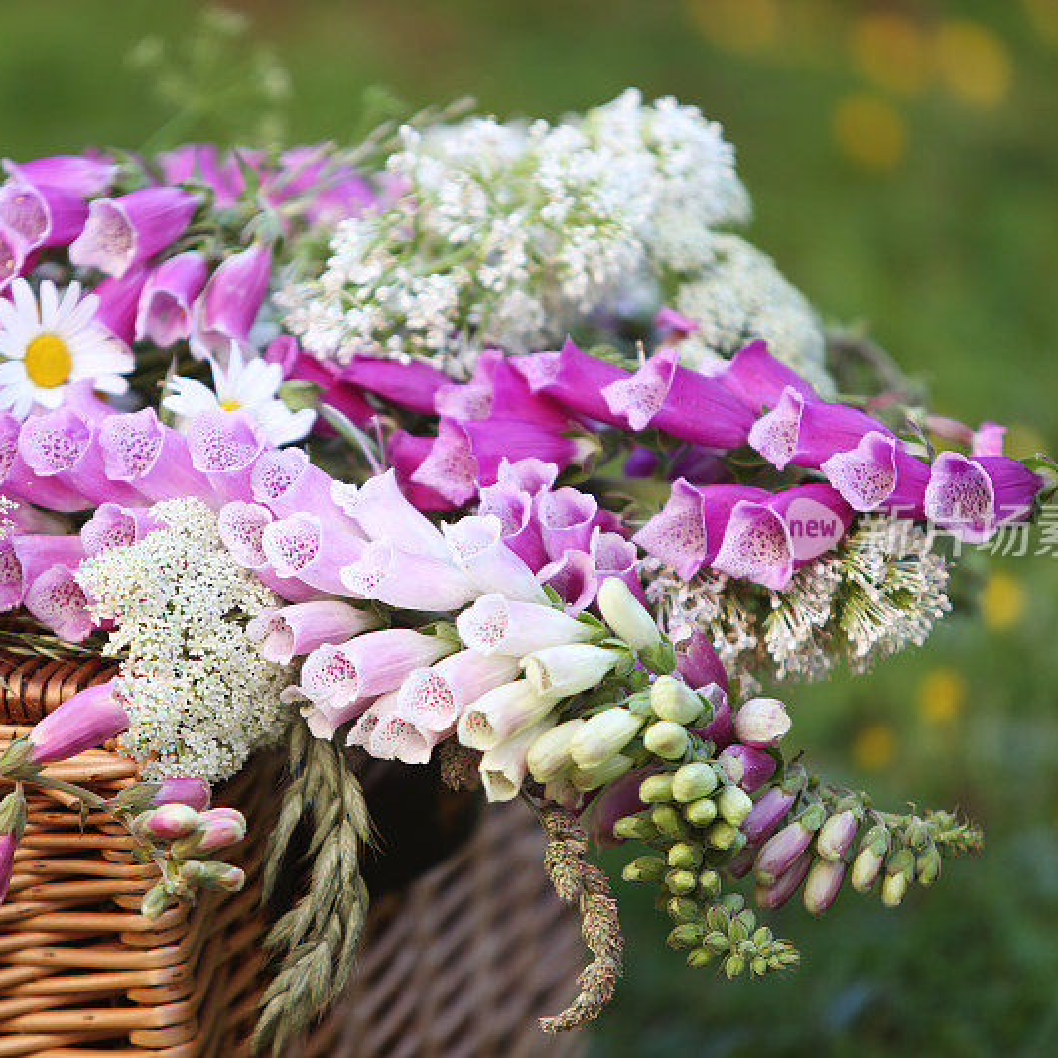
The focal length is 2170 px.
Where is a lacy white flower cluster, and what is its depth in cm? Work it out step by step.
Location: (521, 235)
Endpoints: (286, 322), (731, 155)
Apparent size = sqrt((731 - 286)**2 + (322 - 155)**2) = 475 px
True size ~ 14.5 cm
Depth = focal length * true size / apparent size = 2170 * 14.5 / 475 = 66.2 cm
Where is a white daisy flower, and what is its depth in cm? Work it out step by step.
Location: (243, 397)
Endpoints: (173, 380), (314, 417)
Apparent size = sqrt((314 - 173)**2 + (417 - 380)**2) = 146 px
True size ~ 4.1 cm
Depth = focal length * true size / apparent size = 2170 * 4.1 / 146 = 60.9 cm
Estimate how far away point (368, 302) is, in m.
0.645
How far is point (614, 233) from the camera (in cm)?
64.6
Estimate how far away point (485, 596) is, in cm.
54.9
